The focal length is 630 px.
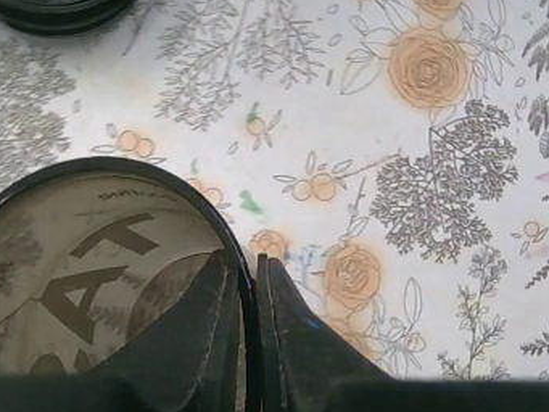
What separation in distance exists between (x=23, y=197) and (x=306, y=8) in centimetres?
19.5

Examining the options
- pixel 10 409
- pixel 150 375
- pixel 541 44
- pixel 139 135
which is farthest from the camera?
pixel 541 44

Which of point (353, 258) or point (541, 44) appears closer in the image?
point (353, 258)

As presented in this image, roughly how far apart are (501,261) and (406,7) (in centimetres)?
13.0

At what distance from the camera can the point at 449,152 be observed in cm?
30.3

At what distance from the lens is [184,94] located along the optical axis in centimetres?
29.0

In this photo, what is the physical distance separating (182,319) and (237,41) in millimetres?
218

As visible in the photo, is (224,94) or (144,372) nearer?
(144,372)

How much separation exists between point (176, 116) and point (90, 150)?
4.1 centimetres

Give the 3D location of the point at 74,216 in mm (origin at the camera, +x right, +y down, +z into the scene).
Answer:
(-48, 2, 150)

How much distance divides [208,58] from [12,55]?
90mm

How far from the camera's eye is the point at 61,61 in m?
0.285

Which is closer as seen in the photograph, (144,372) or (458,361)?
(144,372)

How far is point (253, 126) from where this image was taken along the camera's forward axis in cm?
29.3

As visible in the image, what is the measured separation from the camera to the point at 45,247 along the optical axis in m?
0.148

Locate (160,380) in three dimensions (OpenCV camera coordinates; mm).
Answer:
(-14, 21, 76)

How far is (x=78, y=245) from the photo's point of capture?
0.150 metres

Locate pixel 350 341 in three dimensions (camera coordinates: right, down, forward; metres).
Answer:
(0.011, 0.020, 0.092)

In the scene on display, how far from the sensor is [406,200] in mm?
298

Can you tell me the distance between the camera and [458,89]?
1.006ft

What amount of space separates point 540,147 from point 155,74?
0.187 m

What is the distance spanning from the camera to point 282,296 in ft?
0.373

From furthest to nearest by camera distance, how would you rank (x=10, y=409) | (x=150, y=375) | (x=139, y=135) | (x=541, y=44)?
(x=541, y=44) > (x=139, y=135) > (x=150, y=375) > (x=10, y=409)
